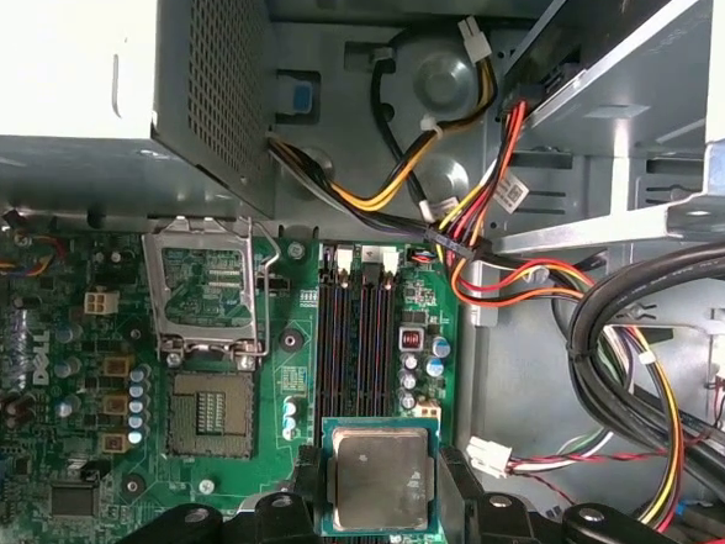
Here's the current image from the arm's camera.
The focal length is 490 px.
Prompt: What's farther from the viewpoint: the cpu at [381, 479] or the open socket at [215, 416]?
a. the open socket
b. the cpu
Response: a

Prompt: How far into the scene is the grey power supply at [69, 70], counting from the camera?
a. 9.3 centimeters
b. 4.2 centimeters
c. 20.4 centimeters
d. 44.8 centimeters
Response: a

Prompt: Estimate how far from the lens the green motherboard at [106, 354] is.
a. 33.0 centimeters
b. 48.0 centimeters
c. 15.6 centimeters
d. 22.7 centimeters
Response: d

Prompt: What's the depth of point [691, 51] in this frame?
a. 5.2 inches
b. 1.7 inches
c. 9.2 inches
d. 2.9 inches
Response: a

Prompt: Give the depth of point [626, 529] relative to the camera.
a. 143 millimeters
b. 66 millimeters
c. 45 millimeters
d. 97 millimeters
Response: d

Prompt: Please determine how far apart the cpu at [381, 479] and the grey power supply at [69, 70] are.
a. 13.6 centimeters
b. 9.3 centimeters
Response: a

